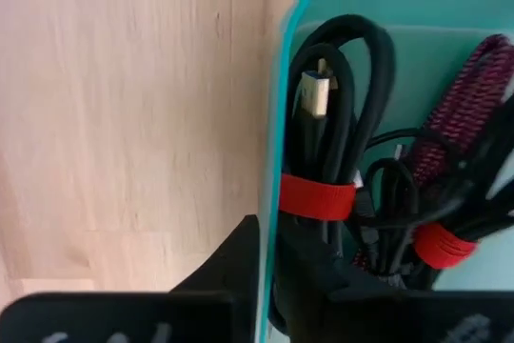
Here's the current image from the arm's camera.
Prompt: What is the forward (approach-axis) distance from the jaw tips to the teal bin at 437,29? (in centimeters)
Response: Around 3.9 centimeters forward.

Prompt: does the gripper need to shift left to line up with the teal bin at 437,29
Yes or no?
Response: no

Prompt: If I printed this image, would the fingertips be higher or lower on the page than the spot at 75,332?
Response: In the image, the fingertips appear higher than the spot at 75,332.

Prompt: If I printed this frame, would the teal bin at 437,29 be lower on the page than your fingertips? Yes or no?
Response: No.

